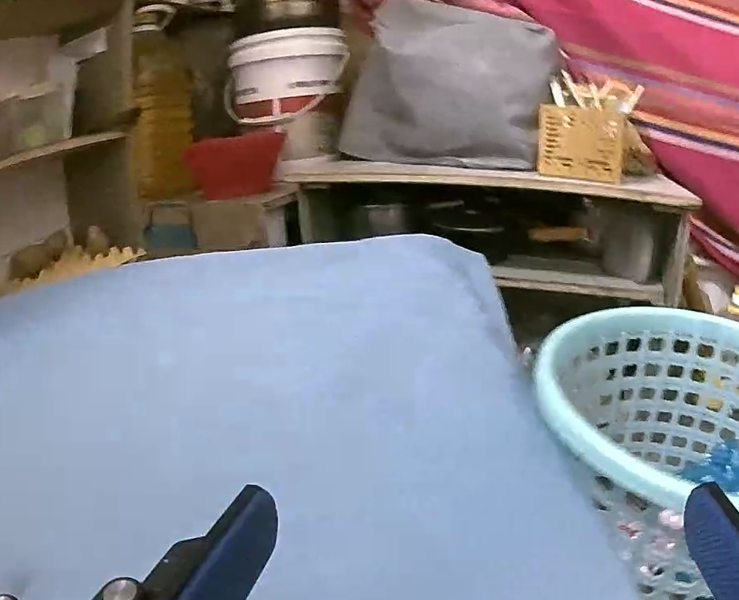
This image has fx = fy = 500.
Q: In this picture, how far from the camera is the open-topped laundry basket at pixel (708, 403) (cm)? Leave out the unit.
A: 35.9
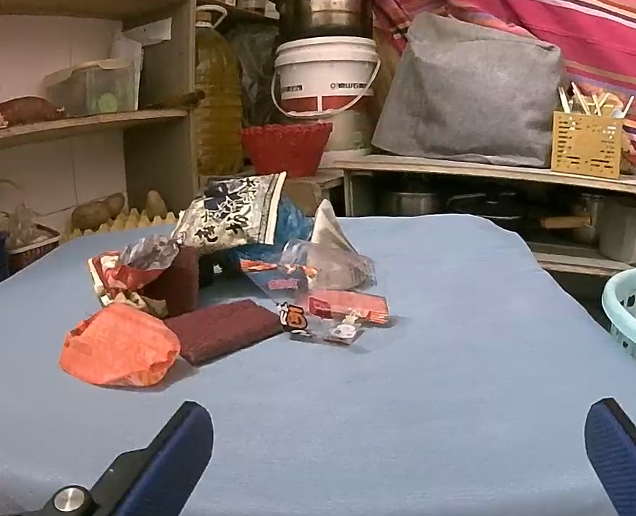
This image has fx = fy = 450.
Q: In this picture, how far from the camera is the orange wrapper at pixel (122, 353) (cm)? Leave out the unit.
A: 29.2
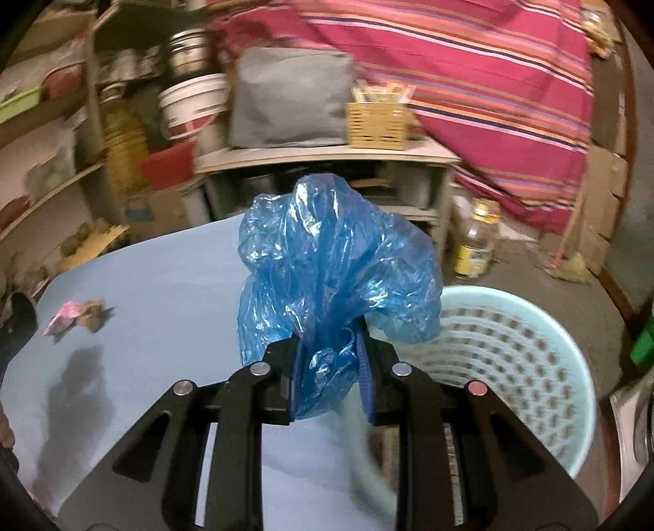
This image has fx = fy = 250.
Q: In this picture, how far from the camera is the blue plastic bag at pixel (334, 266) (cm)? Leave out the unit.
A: 11.2
